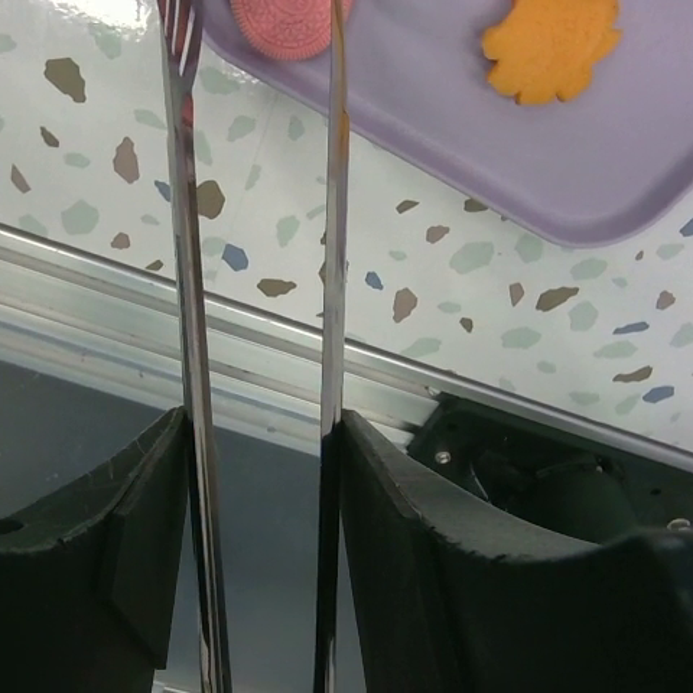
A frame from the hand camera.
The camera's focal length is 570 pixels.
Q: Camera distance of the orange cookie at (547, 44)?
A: The distance from the camera to the orange cookie at (547, 44) is 0.200m.
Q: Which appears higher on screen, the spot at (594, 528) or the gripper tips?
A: The gripper tips are higher in the image.
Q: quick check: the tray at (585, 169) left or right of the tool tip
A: The lateral correction needed for the tray at (585, 169) is to the right.
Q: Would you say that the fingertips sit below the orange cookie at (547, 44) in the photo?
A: Yes.
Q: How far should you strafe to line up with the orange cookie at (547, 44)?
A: The side offset from the fingertips to the orange cookie at (547, 44) works out to 0.101m to the right.
